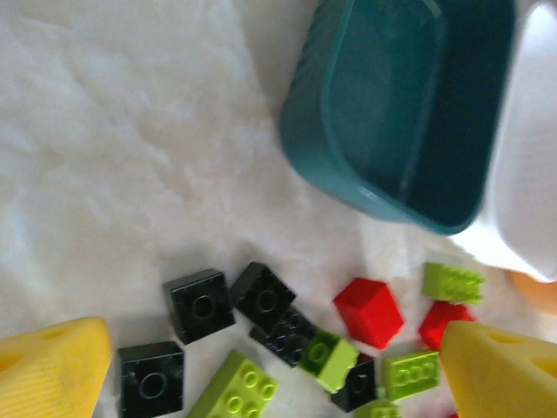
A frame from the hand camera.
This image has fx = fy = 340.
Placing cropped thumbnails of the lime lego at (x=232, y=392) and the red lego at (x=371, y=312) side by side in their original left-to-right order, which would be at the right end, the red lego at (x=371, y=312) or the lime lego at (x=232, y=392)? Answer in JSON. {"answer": "the red lego"}
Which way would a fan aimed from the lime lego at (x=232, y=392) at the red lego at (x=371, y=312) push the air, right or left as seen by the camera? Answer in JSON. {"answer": "right"}
